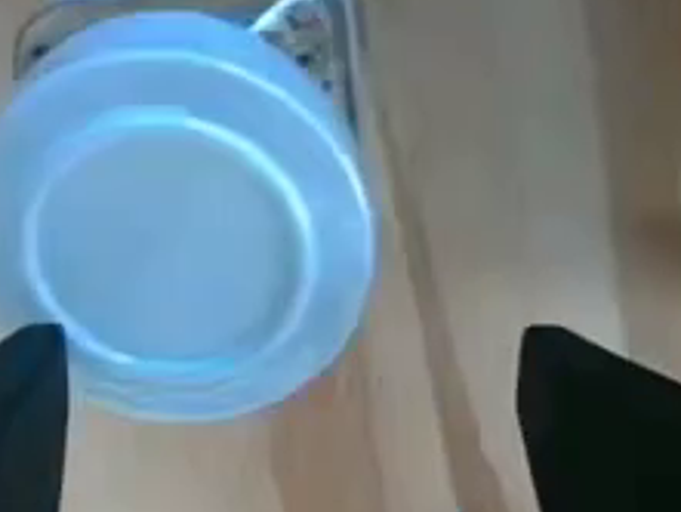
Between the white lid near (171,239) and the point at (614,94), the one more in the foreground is the white lid near (171,239).
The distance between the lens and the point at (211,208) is 10.0 centimetres.
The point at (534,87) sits 20.8 centimetres from the camera.
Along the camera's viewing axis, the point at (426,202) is 22.0 centimetres out.
